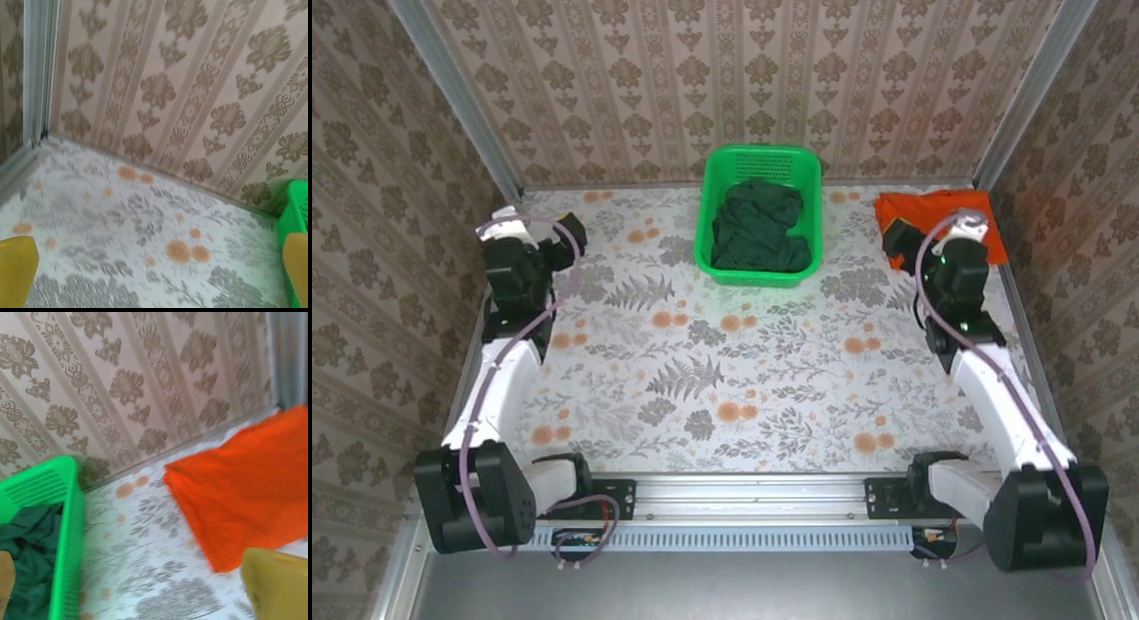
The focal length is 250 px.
the basket located at x=68, y=517 left-right offset from the jaws ... left 82 millimetres
the dark green t-shirt located at x=29, y=549 forward distance from tips along the approach axis ... 274 millimetres
finger-to-orange t-shirt located at x=257, y=492 gap ... 326 millimetres
the dark green t-shirt located at x=29, y=549 left/right from fingers ... left 169 millimetres
